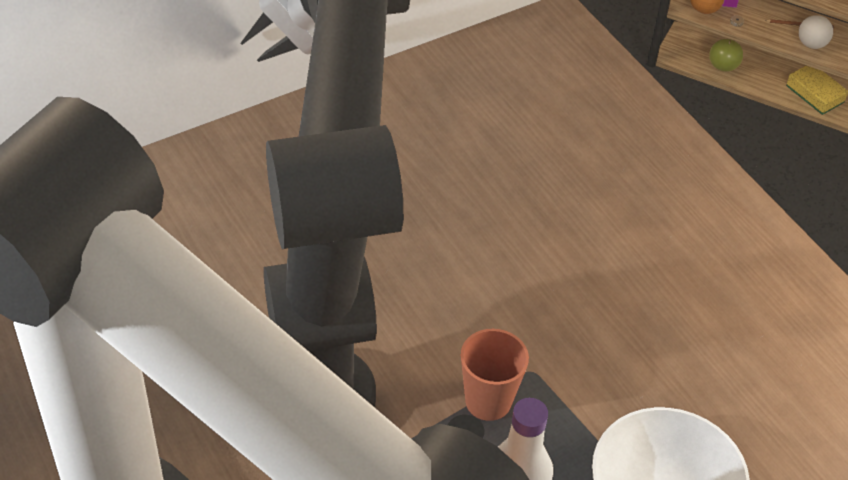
**Question:** If I'm looking through this camera, how far away is the surface at (257, 194)?
**Answer:** 169 centimetres

**Question:** How far back from the lens is the cup at (493, 365)?
**Answer:** 151 centimetres

**Question:** What's the z-distance of the surface at (571, 228) from the camera?
**Answer:** 168 centimetres

**Question:** Estimate the camera's range to the surface at (394, 30).
**Answer:** 183 centimetres

**Question:** How far apart are the cup at (493, 365) and the surface at (671, 463) in real space, point to point?
**Answer:** 21 centimetres

**Question:** What depth would a depth sensor at the camera report for the surface at (614, 428)?
**Answer:** 146 centimetres

**Question:** Depth reading at the surface at (0, 324)?
**Answer:** 155 centimetres

